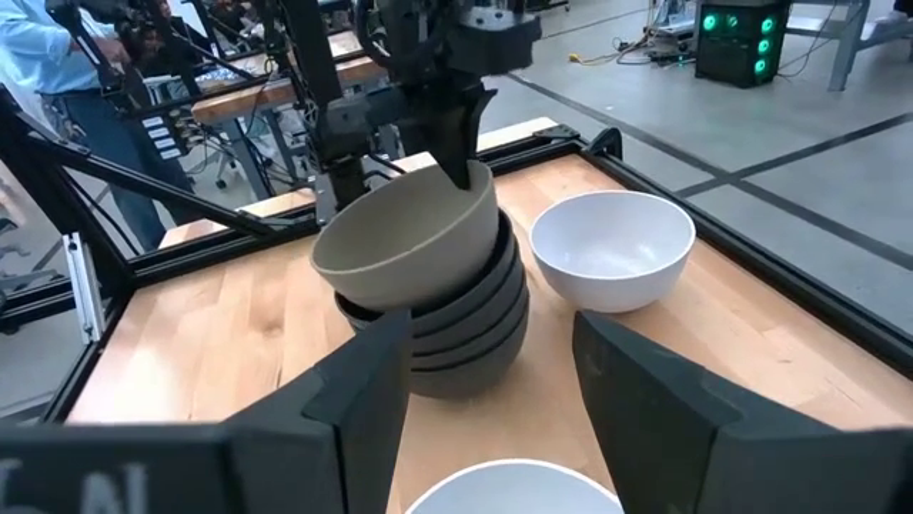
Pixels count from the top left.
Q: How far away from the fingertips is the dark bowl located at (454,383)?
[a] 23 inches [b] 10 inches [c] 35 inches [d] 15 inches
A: b
